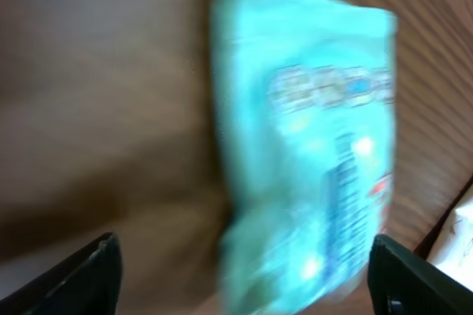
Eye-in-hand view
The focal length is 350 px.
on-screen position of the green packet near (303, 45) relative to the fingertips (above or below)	Above
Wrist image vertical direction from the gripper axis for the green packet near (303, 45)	Up
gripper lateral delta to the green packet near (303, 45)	Right by 0.9 inches
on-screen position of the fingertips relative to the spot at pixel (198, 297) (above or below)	Above
